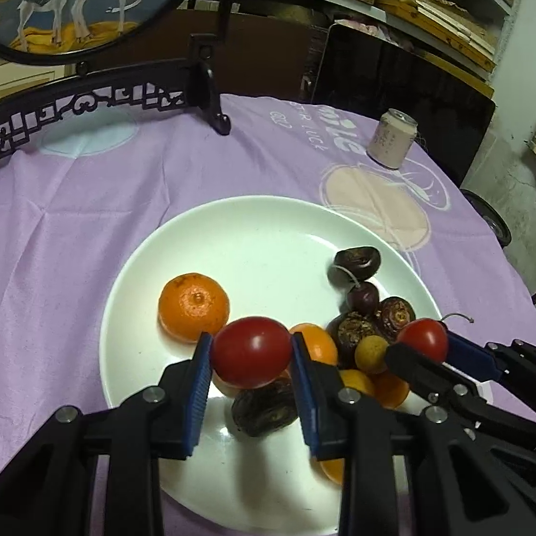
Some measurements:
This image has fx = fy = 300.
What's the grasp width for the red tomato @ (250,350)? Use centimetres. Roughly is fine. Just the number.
3
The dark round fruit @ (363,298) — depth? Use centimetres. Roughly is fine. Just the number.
21
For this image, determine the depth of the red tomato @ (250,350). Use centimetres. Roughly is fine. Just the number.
10
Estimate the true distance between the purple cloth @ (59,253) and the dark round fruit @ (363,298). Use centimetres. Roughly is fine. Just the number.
25
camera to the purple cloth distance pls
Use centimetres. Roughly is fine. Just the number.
22
